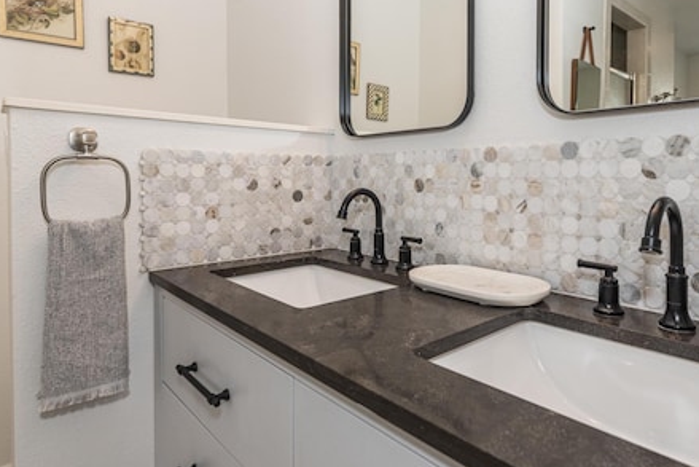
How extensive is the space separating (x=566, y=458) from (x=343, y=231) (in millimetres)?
1131

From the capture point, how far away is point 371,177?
1.34 meters

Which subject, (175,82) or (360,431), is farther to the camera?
(175,82)

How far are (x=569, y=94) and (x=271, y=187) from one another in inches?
34.2

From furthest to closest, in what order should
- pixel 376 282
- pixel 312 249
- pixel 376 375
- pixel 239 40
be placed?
pixel 239 40 > pixel 312 249 > pixel 376 282 > pixel 376 375

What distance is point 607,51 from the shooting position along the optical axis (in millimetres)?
795

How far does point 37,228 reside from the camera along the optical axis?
1064 millimetres

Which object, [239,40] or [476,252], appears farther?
[239,40]

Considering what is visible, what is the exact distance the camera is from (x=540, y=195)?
0.90m

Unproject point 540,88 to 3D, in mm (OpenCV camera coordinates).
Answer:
(399, -302, 889)

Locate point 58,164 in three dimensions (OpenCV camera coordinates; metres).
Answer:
(-0.65, -0.16, 1.07)

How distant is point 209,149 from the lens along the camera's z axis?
4.15 feet

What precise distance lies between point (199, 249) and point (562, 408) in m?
0.97

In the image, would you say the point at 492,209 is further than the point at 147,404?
No

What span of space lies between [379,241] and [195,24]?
1482mm

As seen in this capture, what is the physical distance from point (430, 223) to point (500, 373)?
1.58 ft

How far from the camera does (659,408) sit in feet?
2.07

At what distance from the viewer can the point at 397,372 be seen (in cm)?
56

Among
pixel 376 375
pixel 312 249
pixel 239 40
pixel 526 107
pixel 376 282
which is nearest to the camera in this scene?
pixel 376 375

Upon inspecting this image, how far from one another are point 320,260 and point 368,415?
827 millimetres

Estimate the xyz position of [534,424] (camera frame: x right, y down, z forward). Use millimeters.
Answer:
(181, 185, 435)

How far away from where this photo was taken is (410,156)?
47.4 inches

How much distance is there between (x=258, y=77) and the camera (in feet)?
6.25
